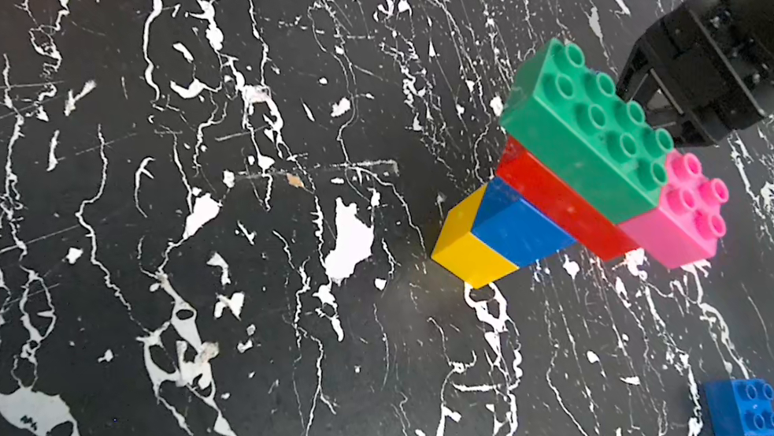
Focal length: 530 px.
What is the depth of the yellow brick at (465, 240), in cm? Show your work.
Physical size ≈ 4.2 cm
Edge pixels: (452, 209), (484, 285)
Size in the image = √((484 − 452)² + (285 − 209)²) = 82 px
Distance from the camera = focal length × physical size / size in the image = 530 × 4.2 / 82 = 27.1 cm
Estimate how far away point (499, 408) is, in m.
0.28
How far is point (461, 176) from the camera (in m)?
0.31
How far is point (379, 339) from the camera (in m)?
0.26
